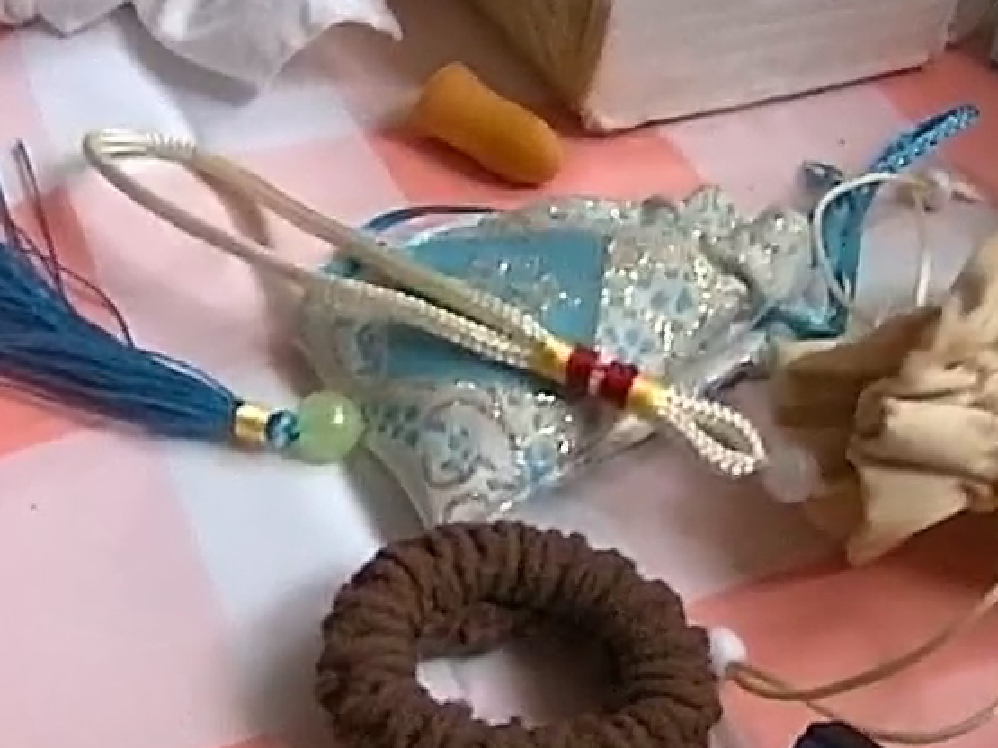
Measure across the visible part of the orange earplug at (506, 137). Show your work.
Actual span ≈ 3.0 cm
Edges: (417, 93), (564, 166)
Span in the image = √((564 - 417)² + (166 - 93)²) = 164 px
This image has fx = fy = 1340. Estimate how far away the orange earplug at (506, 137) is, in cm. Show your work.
Depth = focal length · actual span / span in the image = 1340 · 3.0 / 164 = 24.5 cm
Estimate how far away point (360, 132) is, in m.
0.25
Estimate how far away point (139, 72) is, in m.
0.26
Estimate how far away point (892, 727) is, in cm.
16.4
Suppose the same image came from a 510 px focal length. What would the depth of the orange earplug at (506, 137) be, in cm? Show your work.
Depth = focal length · actual span / span in the image = 510 · 3.0 / 164 = 9.3 cm
